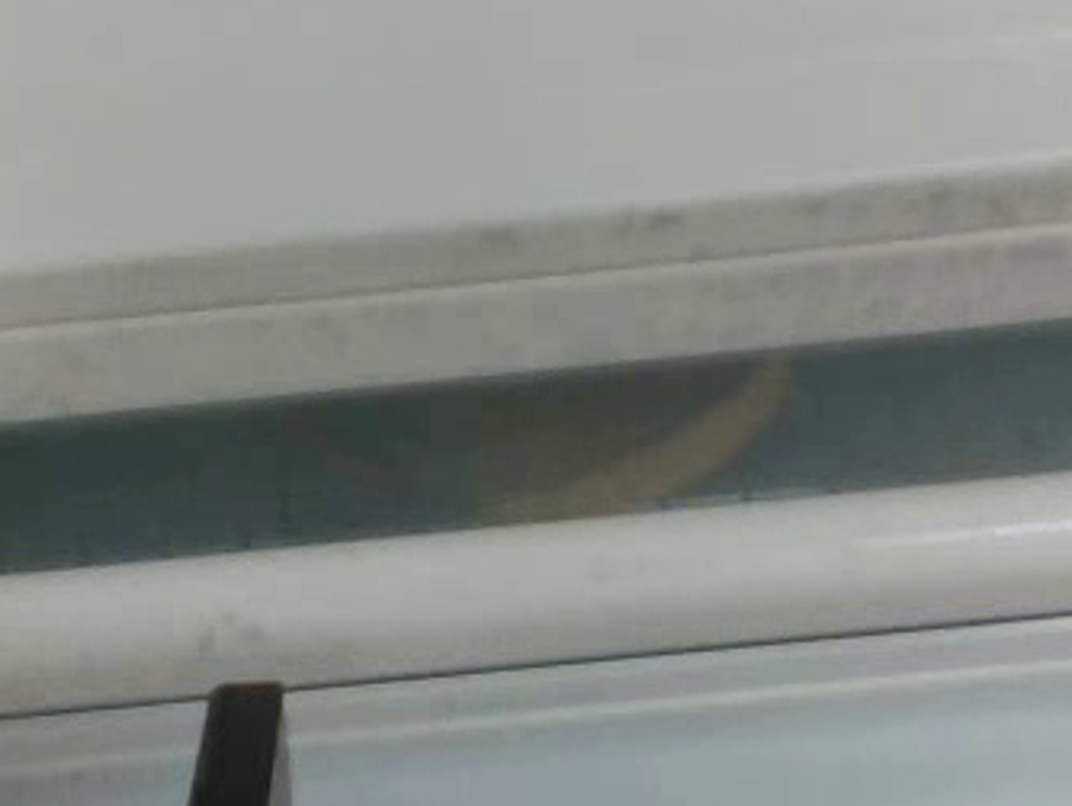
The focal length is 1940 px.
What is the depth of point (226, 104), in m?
0.296
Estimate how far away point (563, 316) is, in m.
0.299
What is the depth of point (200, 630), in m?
0.297
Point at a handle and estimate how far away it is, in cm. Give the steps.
Pixel: (383, 598)
Edges: (391, 541), (404, 675)
Span in the image = sqrt((404 - 391)^2 + (675 - 541)^2) = 135 px
True span ≈ 2.1 cm
Distance from the camera = focal length * true span / span in the image = 1940 * 2.1 / 135 = 30.2 cm
